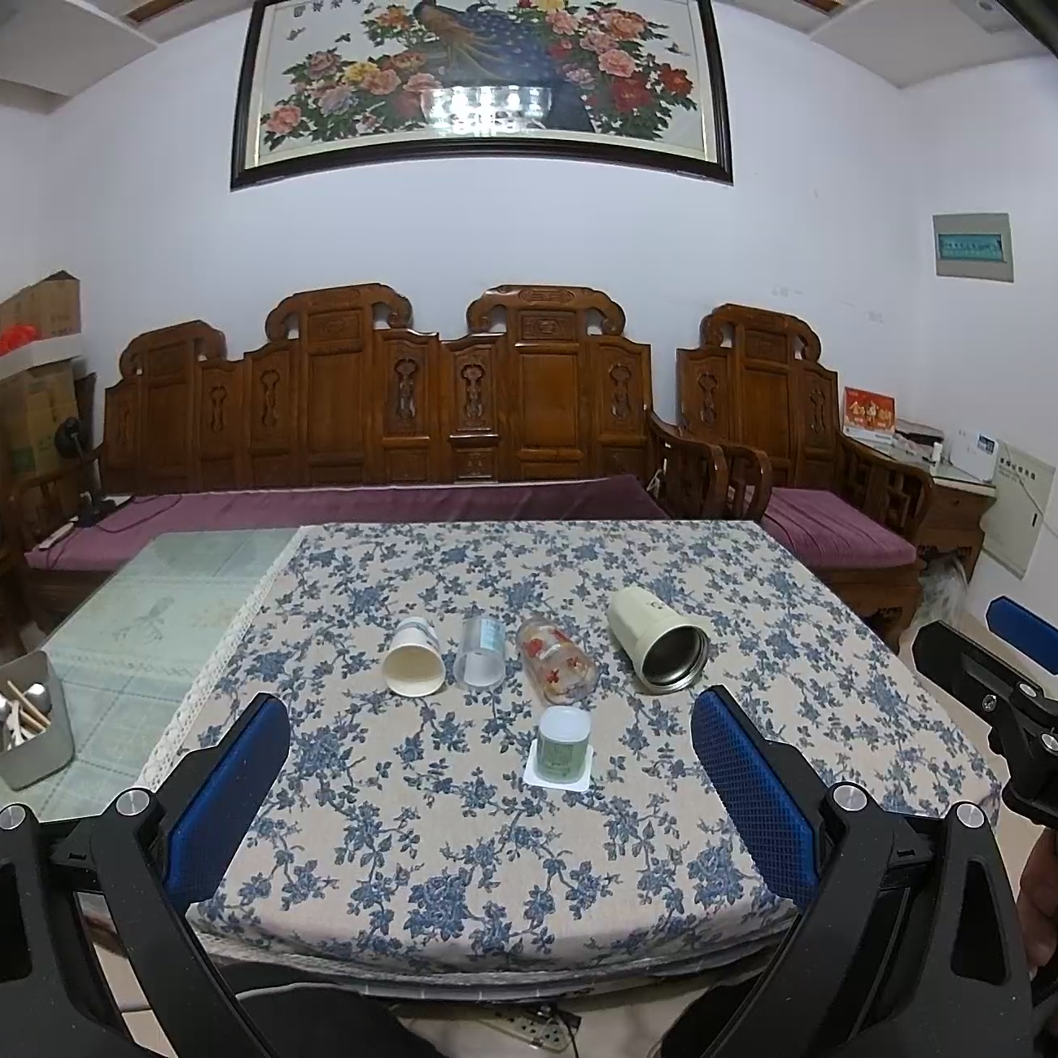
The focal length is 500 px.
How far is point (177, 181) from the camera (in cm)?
123.5
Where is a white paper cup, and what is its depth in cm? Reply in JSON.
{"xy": [413, 659], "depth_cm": 53.7}
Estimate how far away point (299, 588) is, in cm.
76.3
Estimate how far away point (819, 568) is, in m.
1.099
